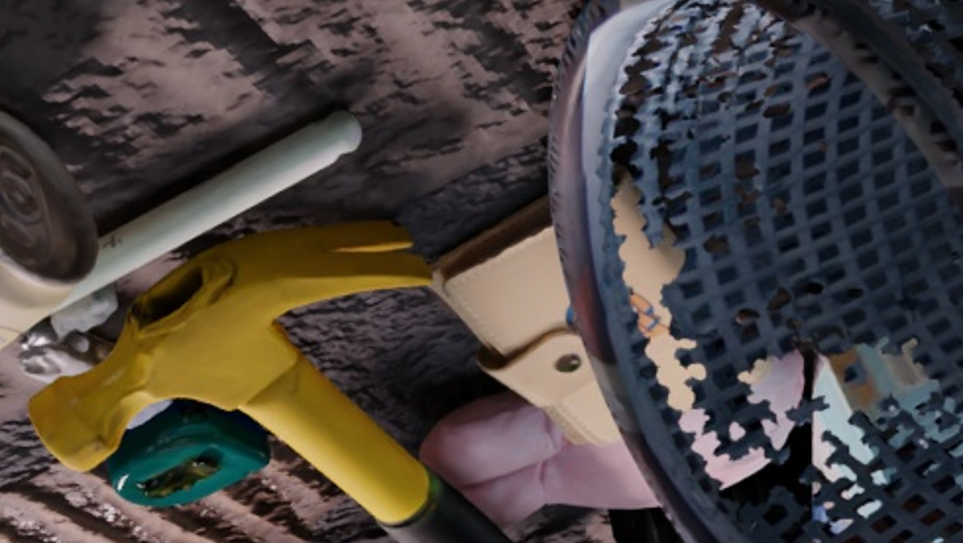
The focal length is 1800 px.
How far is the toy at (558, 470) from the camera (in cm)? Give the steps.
Endpoints: (420, 455), (798, 402)
True size: about 15.6 cm
Size in pixels = sqrt((798 - 420)^2 + (455 - 402)^2) = 382 px
Depth = focal length * true size / size in pixels = 1800 * 15.6 / 382 = 73.5 cm
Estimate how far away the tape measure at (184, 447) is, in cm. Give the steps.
Endpoints: (113, 487), (257, 422)
True size: about 5.9 cm
Size in pixels = sqrt((257 - 113)^2 + (487 - 422)^2) = 158 px
Depth = focal length * true size / size in pixels = 1800 * 5.9 / 158 = 67.2 cm
